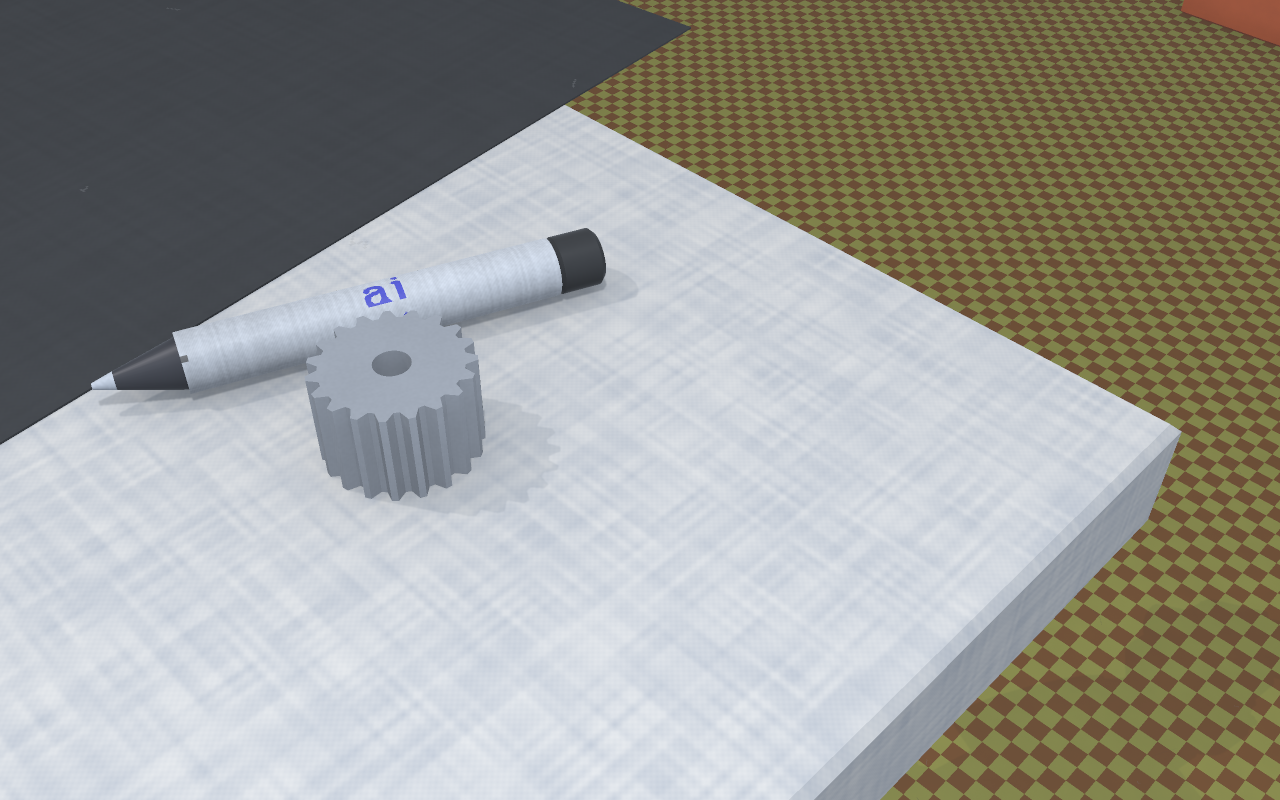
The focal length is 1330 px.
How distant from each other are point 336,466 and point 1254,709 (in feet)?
3.563

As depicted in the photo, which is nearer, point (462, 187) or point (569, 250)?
point (569, 250)

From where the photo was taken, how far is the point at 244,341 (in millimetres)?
257

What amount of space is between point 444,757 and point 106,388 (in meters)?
0.106

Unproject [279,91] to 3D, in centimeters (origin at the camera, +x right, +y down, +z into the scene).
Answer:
(-9.5, -8.1, 35.0)

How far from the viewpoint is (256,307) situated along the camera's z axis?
11.12 inches

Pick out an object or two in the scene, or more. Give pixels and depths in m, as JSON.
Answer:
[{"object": "marker", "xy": [318, 316], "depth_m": 0.262}]

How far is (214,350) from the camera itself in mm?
255

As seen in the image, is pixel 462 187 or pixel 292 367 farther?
pixel 462 187

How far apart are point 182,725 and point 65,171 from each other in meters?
0.170

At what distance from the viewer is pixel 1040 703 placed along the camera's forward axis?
1132 mm

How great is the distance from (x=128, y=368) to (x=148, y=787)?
0.291 ft

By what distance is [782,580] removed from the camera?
0.228 metres

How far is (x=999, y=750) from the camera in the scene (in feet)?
3.599

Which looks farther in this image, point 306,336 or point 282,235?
point 282,235

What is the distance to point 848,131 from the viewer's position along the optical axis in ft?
5.985

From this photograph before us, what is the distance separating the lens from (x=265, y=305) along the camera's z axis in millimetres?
283

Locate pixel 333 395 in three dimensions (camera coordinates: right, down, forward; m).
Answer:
(-0.054, -0.001, 0.233)
